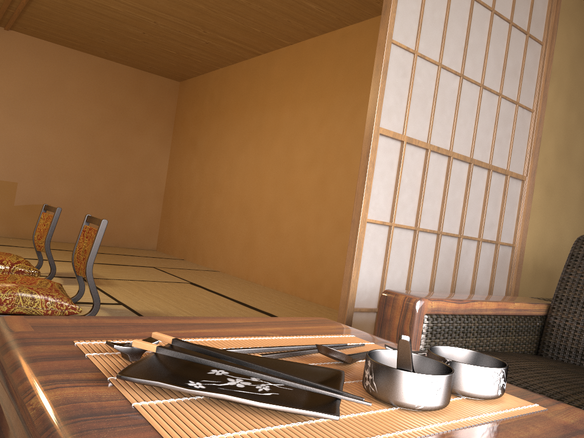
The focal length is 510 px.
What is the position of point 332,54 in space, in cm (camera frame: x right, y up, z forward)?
(37, 162, 469)

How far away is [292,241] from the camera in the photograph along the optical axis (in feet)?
15.9

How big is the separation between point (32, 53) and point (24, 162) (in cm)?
134

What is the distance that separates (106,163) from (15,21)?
77.4 inches

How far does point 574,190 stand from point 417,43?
1.41 m

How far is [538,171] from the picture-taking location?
235 centimetres

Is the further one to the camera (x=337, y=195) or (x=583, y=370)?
(x=337, y=195)

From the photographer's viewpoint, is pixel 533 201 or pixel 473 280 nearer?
pixel 473 280

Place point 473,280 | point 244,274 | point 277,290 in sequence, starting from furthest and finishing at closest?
point 244,274
point 277,290
point 473,280

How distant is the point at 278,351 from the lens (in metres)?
0.60

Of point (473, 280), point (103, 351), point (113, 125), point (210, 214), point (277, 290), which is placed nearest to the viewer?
point (103, 351)

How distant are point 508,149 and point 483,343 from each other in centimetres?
313

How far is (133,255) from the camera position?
626 centimetres

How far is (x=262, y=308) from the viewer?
3828 mm

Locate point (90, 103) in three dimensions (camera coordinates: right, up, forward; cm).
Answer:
(-268, 167, 671)

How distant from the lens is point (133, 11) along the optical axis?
4.93 metres

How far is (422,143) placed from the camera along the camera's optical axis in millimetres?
1769

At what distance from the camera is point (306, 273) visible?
4.63m

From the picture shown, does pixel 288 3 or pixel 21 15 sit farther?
pixel 21 15

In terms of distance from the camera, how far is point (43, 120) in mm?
6392

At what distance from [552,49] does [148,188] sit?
6017 mm

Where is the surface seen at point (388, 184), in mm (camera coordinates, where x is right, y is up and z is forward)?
(619, 286, 3236)

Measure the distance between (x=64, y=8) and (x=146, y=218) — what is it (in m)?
3.01
